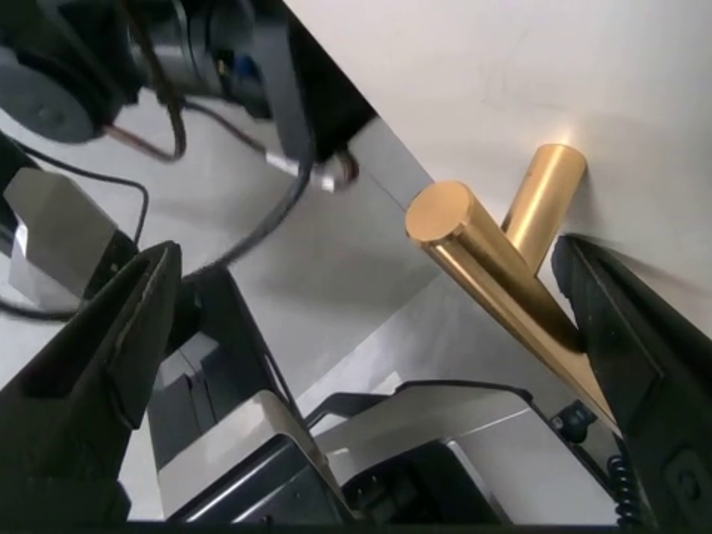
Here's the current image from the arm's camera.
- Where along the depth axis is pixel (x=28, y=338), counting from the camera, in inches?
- 27.2 inches
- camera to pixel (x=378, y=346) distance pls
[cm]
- 98.2 centimeters
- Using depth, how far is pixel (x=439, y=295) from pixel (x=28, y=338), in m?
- 0.688 meters
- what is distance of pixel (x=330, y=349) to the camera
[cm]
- 98.9 centimeters
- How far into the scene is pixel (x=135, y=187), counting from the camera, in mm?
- 653 millimeters
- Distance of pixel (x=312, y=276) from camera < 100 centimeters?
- Yes
